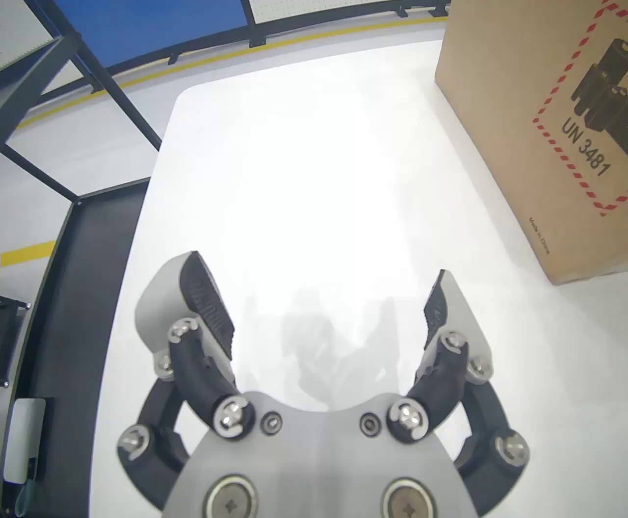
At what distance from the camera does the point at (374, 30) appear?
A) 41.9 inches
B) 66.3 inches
B) 66.3 inches
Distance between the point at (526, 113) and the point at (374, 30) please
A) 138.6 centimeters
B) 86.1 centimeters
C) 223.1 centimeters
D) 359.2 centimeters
C) 223.1 centimeters
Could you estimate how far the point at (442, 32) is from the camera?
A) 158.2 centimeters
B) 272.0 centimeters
A) 158.2 centimeters
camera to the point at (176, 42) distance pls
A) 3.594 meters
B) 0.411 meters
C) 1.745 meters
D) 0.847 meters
C) 1.745 meters
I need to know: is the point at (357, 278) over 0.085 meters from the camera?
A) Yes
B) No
A) Yes
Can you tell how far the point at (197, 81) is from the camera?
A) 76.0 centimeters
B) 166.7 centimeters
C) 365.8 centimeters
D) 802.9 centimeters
B) 166.7 centimeters
